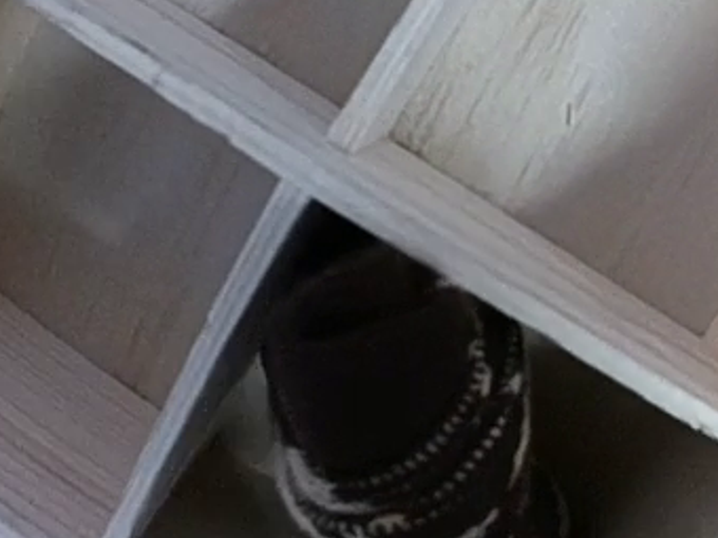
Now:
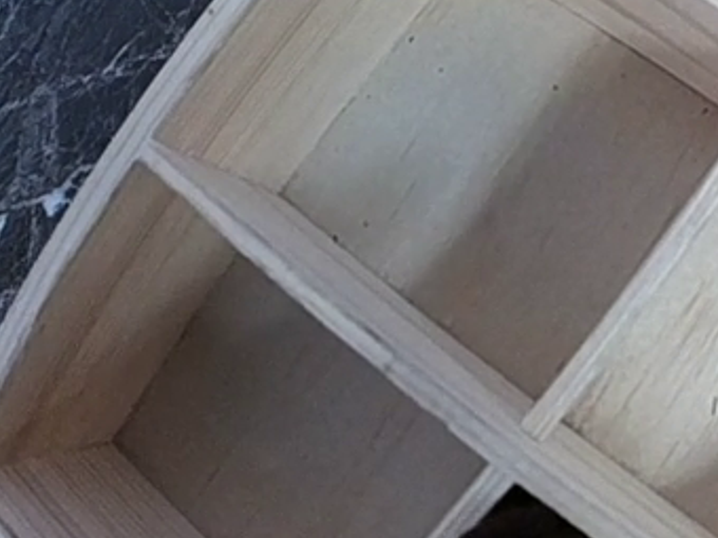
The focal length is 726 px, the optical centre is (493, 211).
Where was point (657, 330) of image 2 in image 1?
[497, 33]
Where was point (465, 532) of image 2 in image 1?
[270, 266]
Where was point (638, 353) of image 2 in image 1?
[478, 61]
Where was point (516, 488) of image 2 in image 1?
[313, 203]
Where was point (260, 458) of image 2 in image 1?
[93, 235]
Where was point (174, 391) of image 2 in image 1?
out of view
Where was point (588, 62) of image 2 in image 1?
out of view
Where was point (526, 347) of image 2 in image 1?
[352, 65]
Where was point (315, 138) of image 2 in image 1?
out of view
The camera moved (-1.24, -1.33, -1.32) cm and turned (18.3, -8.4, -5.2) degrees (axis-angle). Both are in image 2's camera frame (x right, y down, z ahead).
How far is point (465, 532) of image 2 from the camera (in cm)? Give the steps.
In image 1: (270, 266)
Lens distortion: too large to triangulate
Estimated depth ≈ 8.9 cm
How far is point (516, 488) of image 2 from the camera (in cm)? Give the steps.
In image 1: (313, 203)
Lens distortion: too large to triangulate
Estimated depth ≈ 9.1 cm
